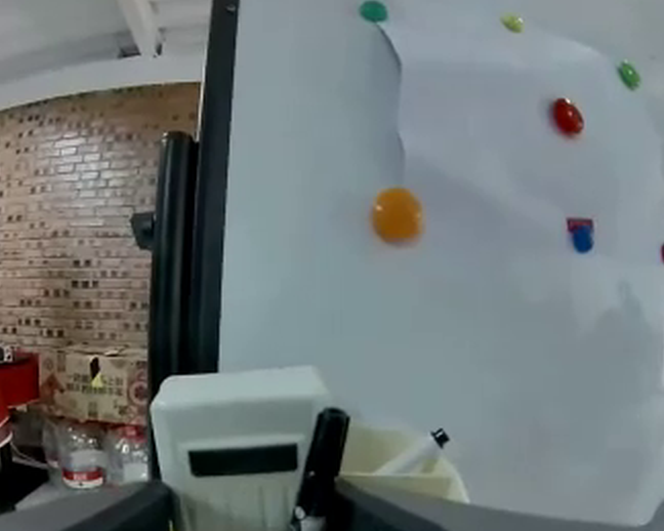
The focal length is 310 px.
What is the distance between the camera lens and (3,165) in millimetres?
1522

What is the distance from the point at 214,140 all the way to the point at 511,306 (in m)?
0.254

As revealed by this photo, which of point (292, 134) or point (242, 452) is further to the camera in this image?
point (292, 134)

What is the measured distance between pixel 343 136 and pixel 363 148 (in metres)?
0.017

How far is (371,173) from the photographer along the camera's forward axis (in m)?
0.234

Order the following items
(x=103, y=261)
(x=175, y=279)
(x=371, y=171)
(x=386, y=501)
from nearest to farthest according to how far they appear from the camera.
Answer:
(x=386, y=501)
(x=175, y=279)
(x=371, y=171)
(x=103, y=261)

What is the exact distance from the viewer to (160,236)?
172 millimetres

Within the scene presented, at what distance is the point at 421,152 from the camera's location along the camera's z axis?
24.9 centimetres

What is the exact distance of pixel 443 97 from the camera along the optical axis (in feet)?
0.863

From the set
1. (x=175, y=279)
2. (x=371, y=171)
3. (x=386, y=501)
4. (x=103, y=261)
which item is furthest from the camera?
(x=103, y=261)

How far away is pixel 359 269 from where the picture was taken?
0.723 ft

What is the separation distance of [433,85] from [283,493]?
0.308m

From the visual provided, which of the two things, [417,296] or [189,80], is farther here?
[189,80]

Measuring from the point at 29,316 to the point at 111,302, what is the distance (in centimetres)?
66.9

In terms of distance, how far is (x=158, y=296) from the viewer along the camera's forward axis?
0.168 metres

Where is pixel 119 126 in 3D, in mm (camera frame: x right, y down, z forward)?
(-1382, -1040, 1785)

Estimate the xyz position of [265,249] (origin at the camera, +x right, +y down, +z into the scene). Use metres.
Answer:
(-0.044, -0.012, 0.208)

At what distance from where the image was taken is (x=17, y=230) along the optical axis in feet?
4.946

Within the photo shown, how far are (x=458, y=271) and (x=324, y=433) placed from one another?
189 millimetres

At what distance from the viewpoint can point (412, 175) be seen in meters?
0.243

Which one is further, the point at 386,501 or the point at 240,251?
the point at 240,251

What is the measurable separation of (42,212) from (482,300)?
2.501 metres

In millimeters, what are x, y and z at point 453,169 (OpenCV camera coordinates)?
(98, -77, 253)
